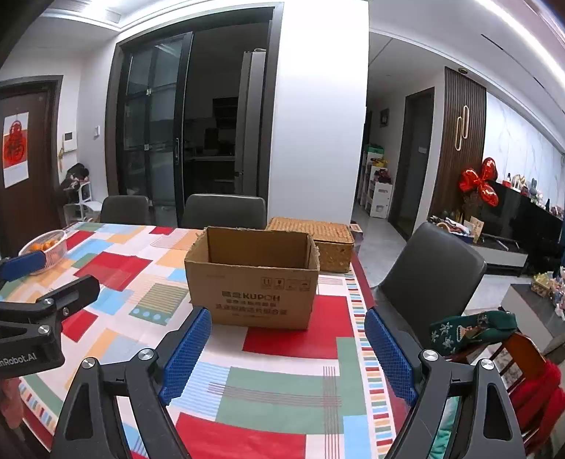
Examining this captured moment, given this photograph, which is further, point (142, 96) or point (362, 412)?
point (142, 96)

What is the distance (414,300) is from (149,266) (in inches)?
35.39

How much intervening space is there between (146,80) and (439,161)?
298.8 cm

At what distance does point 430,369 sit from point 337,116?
151.4 cm

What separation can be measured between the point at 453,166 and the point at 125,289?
112.74 inches

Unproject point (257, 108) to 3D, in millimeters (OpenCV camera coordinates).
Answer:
(-179, -867, 1445)

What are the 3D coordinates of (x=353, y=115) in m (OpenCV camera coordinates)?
(0.455, -0.756, 1.300)

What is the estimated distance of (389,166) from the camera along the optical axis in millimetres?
3486

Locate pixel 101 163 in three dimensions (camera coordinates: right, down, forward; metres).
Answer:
(-1.707, -0.662, 1.560)

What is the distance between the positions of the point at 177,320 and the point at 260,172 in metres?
1.243

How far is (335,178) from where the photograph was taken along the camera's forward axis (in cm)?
147.6

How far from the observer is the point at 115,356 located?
0.287 meters

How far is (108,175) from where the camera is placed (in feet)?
5.280

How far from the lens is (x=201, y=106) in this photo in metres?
3.239

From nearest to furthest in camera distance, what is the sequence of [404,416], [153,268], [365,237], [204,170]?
1. [404,416]
2. [153,268]
3. [365,237]
4. [204,170]

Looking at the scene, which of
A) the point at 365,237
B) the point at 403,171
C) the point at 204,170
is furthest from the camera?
the point at 204,170

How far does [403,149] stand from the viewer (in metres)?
3.018

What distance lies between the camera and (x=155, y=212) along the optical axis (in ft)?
6.050

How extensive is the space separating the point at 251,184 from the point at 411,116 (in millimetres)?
2831

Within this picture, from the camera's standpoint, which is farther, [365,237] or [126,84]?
[365,237]

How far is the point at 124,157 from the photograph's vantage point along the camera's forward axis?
165.2cm

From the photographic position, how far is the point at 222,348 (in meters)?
0.361

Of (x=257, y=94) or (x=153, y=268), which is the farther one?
(x=257, y=94)
